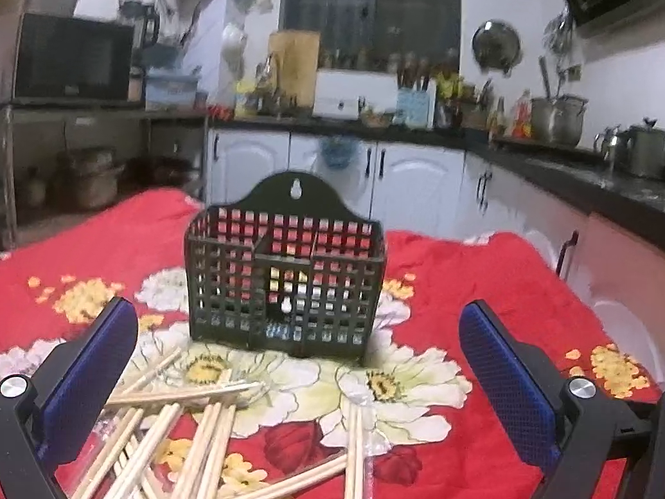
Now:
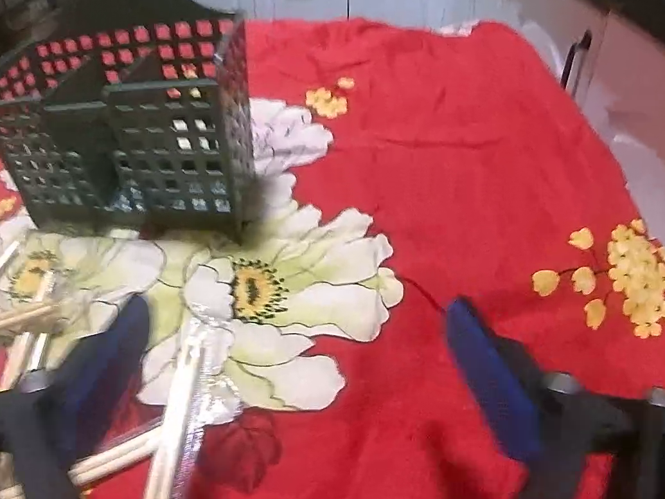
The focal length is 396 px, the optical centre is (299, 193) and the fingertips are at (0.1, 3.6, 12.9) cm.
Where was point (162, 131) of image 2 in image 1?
[337, 286]
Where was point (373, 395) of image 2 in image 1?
[467, 436]
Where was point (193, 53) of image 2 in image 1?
[340, 242]
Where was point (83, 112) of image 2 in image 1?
[286, 264]
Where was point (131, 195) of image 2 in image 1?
[292, 328]
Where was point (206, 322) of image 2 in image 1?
[359, 403]
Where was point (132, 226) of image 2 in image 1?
[281, 350]
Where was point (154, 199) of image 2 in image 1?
[310, 332]
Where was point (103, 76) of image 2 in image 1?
[271, 245]
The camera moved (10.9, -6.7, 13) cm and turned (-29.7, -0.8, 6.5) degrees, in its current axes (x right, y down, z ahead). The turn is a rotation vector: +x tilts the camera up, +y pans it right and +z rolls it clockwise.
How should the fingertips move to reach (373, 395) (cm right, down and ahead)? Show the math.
Match in image 1: (467, 436)
Lens distortion: too large to triangulate
Depth by eye ≈ 16.2 cm
Right of the camera ≈ 3.4 cm
Down from the camera ≈ 9.2 cm
Offset = (right, down, depth) − fingertips = (3.4, 9.2, 16.2) − (0.1, 3.6, 12.9) = (3.3, 5.6, 3.3) cm
Between the fingers? no
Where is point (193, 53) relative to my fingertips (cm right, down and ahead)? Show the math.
Match in image 1: (340, 242)
Lens distortion: small
Without the rotation = (340, 242) rotated by (29.7, 0.8, -6.5) degrees = (342, 22)
Disparity in x = 342 − 193 = 149 px
Pixels from centre = 342 − 299 = 43 px
Depth = (focal length × move right − pixels from centre × move ahead) / disparity = (396 × 10.9 − 43 × 13) / 149 = (4316.4 − 559) / 149 = 3757.4 / 149 = 25.2 cm
Right of the camera ≈ -7.3 cm
Down from the camera ≈ -9.6 cm
Offset = (right, down, depth) − fingertips = (-7.3, -9.6, 25.2) − (0.1, 3.6, 12.9) = (-7.4, -13.2, 12.3) cm
Between the fingers? no
